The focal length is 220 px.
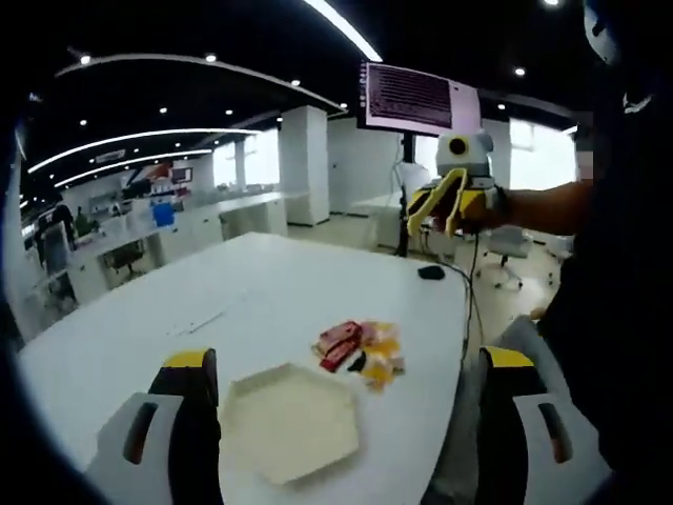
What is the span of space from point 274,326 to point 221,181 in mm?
6596

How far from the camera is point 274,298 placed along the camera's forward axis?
61.4 cm

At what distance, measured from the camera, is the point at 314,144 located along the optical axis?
4.141 metres

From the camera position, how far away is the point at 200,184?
5.258 meters

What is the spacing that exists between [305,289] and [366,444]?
48.9 cm

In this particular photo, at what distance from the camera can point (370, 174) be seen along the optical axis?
185.40 inches

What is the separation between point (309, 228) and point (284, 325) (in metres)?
3.960

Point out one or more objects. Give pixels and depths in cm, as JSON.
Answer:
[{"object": "black mouse", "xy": [429, 273], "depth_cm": 72.9}, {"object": "pale hexagonal container", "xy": [289, 420], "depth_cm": 26.5}, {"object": "white table", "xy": [315, 284], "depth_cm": 69.3}]

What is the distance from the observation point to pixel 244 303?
0.582m

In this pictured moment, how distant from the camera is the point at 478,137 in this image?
22.6 cm

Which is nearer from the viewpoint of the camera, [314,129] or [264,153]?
[314,129]

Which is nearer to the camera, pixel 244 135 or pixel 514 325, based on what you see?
pixel 514 325

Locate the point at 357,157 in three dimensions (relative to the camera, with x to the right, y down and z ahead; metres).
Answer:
(0.255, -2.258, 4.735)

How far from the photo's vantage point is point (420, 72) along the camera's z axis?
2.330 ft

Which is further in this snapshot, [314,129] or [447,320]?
[314,129]

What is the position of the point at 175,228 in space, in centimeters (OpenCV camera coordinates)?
(-180.7, -29.1, 183.8)

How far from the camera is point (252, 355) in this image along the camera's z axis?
401 millimetres

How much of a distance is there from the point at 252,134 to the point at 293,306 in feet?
20.059
